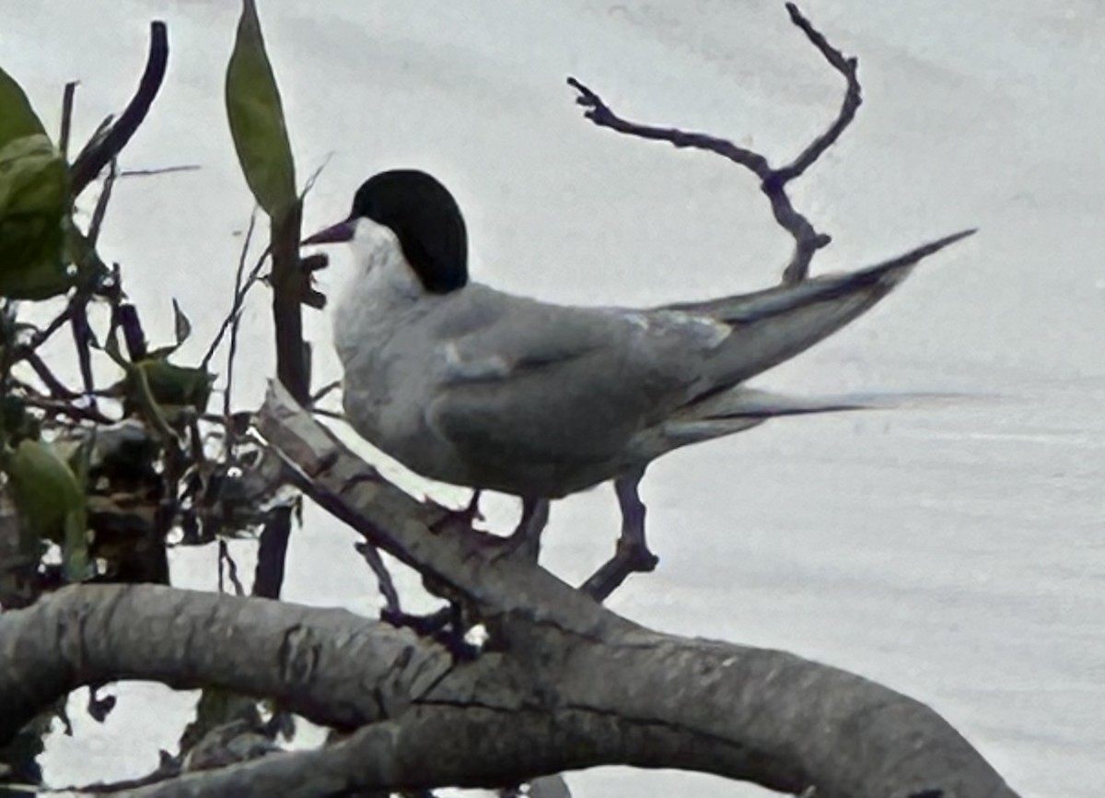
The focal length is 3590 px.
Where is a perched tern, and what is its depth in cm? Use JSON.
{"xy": [552, 358], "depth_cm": 164.1}
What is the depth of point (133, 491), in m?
1.588
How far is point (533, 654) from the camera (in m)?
1.399
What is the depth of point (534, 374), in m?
1.640
